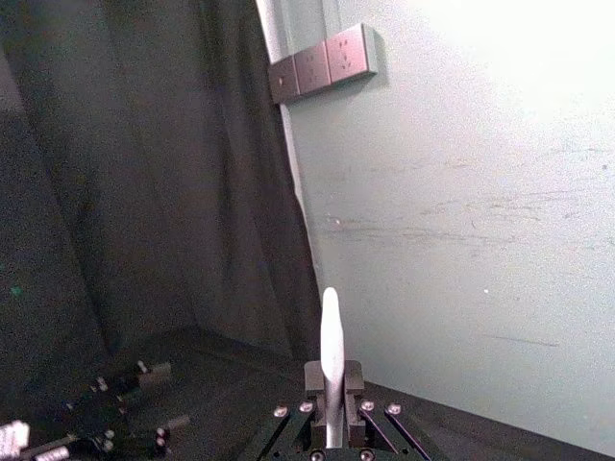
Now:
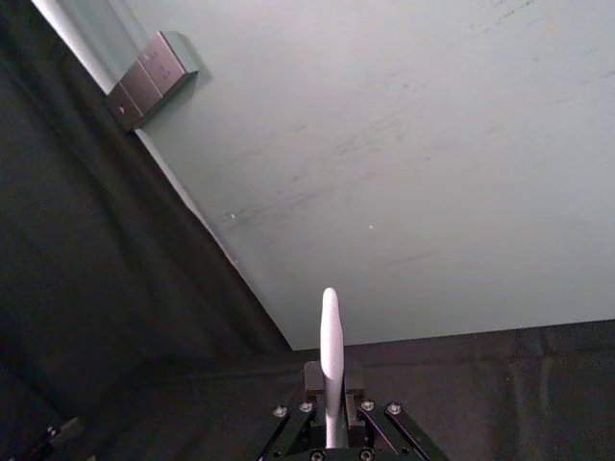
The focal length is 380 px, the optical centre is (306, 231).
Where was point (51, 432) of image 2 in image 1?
[141, 369]
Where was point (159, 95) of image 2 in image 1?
[327, 81]
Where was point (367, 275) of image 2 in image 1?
[455, 336]
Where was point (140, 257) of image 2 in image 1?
[234, 225]
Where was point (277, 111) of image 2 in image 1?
[441, 141]
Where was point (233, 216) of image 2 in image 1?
[337, 222]
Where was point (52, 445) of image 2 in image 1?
[139, 381]
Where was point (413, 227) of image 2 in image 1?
[536, 310]
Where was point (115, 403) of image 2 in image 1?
[162, 356]
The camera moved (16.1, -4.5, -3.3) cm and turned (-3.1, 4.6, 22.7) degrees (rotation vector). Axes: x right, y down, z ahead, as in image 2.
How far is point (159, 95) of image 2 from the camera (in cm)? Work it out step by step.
In image 1: (327, 81)
Lens distortion: small
Without the rotation = (327, 81) rotated by (3.1, -4.6, -22.7) degrees = (232, 66)
Parallax in x = 232 - 159 = 73 px
Pixels from centre = 232 - 306 = -74 px
Depth = (focal length * move right - pixels from centre * move ahead) / parallax = (380 * 16.1 - (-74) * (-3.3)) / 73 = (6118 - 244.2) / 73 = 5873.8 / 73 = 80.5 cm
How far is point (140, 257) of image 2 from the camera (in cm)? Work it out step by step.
In image 1: (234, 225)
Lens distortion: small
Without the rotation = (234, 225) rotated by (3.1, -4.6, -22.7) degrees = (202, 239)
Parallax in x = 202 - 140 = 62 px
Pixels from centre = 202 - 306 = -104 px
Depth = (focal length * move right - pixels from centre * move ahead) / parallax = (380 * 16.1 - (-104) * (-3.3)) / 62 = (6118 - 343.2) / 62 = 5774.8 / 62 = 93.1 cm
